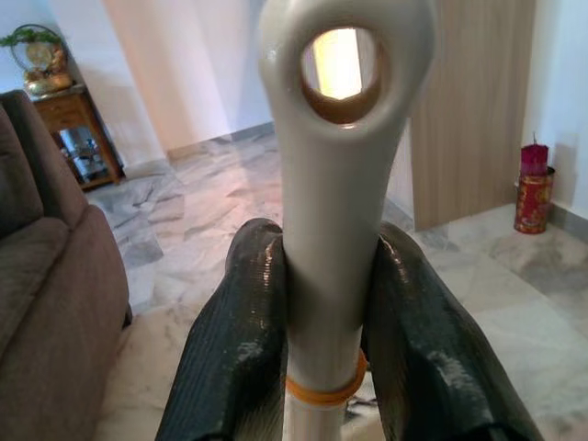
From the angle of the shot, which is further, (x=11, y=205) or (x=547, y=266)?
(x=547, y=266)

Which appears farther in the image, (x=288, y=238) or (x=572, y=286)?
(x=572, y=286)

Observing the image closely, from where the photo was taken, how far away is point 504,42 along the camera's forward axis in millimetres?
1135

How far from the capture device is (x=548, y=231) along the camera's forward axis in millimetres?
1256

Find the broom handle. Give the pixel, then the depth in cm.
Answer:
[335, 184], 6.5 cm

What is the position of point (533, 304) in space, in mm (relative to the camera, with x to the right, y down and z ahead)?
(646, 237, 1012)

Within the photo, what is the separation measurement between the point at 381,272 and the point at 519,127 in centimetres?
148.4

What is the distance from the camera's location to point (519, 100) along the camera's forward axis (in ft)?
4.108

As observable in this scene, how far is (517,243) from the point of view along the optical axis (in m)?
1.246

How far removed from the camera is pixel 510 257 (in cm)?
119.1

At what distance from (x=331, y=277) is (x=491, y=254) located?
131.6 cm

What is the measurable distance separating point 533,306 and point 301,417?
44.11 inches

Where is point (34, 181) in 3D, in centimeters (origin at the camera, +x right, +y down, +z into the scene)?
(-66.3, -9.2, 93.9)

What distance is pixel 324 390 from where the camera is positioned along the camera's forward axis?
102 millimetres

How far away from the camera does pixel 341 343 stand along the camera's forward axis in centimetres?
9.1

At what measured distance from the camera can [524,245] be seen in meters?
1.226

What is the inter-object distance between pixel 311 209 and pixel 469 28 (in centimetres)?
126.0

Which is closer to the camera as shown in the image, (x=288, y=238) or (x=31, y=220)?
(x=288, y=238)
